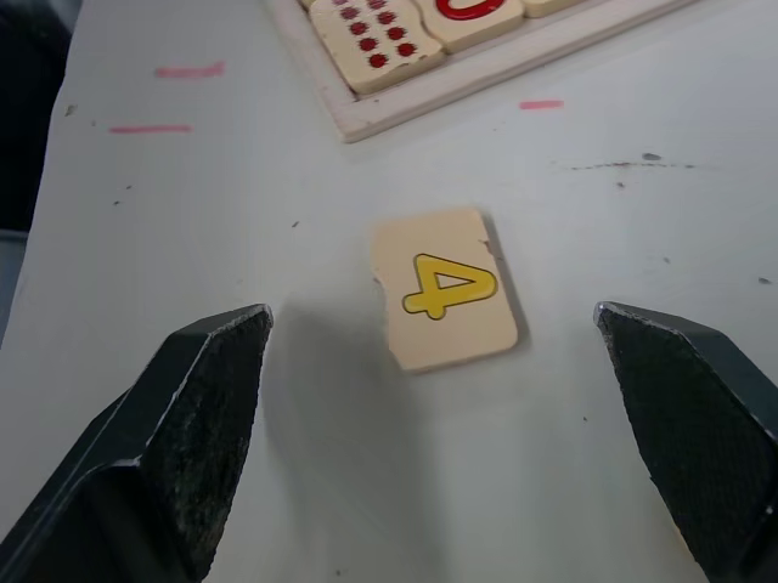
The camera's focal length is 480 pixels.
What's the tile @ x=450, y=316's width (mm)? 27 mm
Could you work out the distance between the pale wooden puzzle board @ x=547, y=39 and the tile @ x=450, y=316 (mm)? 86 mm
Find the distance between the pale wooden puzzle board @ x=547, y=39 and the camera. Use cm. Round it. 13 cm
